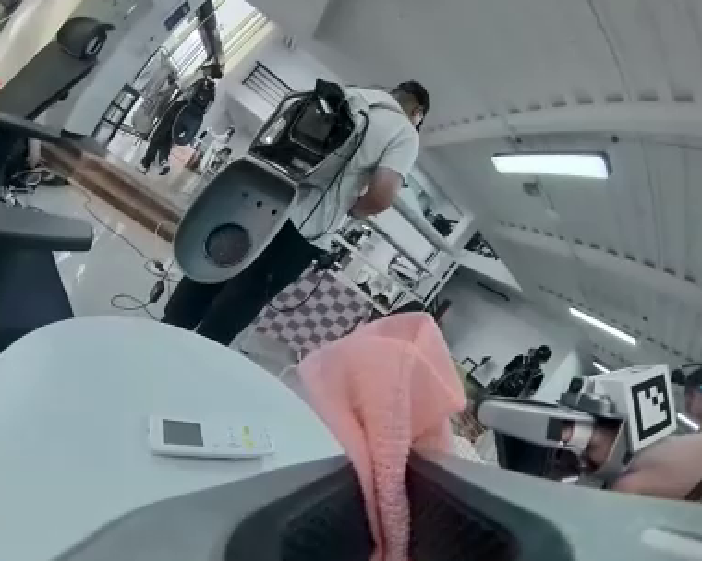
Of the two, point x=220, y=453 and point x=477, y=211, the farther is point x=477, y=211.
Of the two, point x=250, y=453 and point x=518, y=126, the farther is point x=518, y=126.
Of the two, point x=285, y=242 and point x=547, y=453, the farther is point x=285, y=242.
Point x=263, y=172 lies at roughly 932 millimeters from the camera.
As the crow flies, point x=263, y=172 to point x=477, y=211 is 4062 millimeters.
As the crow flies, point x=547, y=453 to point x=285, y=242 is 1027 millimeters.
